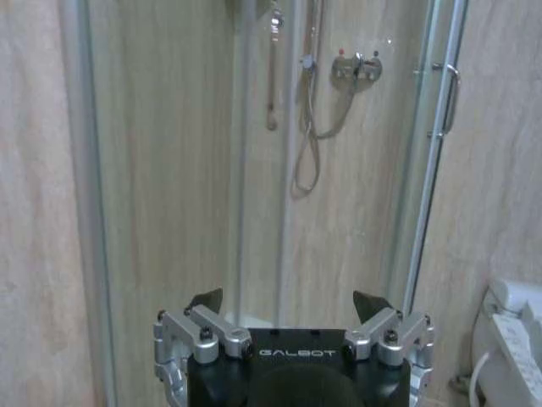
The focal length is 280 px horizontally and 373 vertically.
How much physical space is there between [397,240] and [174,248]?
101.3 centimetres

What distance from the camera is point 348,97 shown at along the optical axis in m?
1.29

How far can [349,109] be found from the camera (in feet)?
4.26

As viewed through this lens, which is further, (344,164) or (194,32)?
(344,164)

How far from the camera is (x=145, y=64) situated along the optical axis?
0.80 metres

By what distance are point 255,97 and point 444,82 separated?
83.9 cm

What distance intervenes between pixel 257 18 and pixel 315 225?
81.3cm

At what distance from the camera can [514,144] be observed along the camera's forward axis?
1.17 m

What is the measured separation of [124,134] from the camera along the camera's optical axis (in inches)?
30.12

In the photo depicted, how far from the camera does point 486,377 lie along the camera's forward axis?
3.771 feet

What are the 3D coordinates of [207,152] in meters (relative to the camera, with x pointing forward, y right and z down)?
(1.261, -0.309, -0.181)

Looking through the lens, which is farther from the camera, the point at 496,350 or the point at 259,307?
the point at 259,307

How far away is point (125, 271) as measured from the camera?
0.82m

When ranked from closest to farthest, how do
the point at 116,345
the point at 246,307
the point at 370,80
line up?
the point at 116,345
the point at 370,80
the point at 246,307

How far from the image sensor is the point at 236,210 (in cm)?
152.0

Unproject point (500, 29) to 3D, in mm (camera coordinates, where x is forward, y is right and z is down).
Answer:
(1115, 899, -528)

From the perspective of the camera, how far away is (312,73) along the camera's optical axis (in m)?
1.31

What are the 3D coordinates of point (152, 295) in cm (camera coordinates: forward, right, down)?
(94.3, -42.0, 23.1)

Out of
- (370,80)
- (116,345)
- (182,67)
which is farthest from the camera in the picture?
(370,80)

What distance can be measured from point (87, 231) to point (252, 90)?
93.1 centimetres

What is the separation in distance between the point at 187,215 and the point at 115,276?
0.38 metres

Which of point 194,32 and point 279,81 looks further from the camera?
point 279,81

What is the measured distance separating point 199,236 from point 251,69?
0.66 meters
